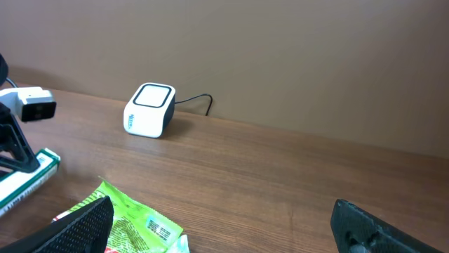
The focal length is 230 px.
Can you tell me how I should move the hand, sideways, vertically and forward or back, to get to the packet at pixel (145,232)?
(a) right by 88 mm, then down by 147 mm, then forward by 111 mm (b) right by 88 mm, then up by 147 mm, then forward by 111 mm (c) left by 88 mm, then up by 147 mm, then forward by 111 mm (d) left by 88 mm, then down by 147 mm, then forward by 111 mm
(d) left by 88 mm, then down by 147 mm, then forward by 111 mm
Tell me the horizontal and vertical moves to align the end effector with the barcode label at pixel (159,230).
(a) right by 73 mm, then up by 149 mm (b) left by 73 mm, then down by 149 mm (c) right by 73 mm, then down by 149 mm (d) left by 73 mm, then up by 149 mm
(b) left by 73 mm, then down by 149 mm
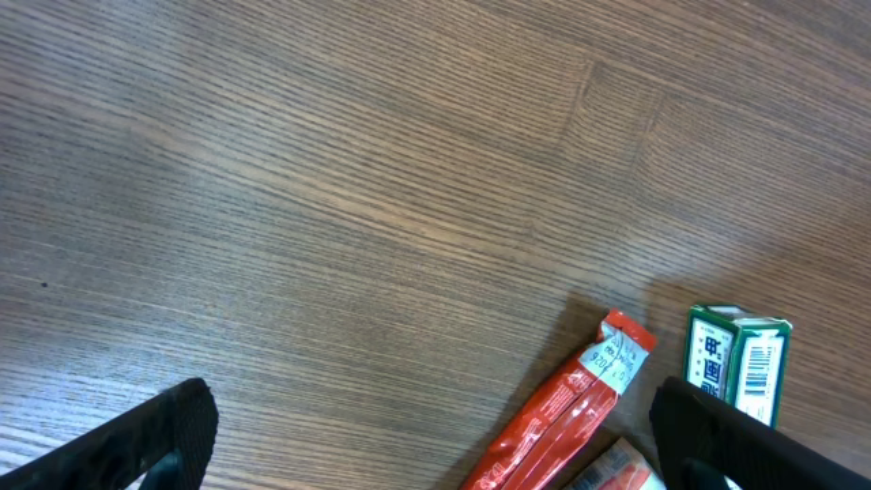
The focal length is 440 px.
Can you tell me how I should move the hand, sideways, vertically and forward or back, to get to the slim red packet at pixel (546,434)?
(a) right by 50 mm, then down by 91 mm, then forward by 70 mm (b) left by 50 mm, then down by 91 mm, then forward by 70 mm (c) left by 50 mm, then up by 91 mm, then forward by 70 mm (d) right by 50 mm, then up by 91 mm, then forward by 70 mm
(a) right by 50 mm, then down by 91 mm, then forward by 70 mm
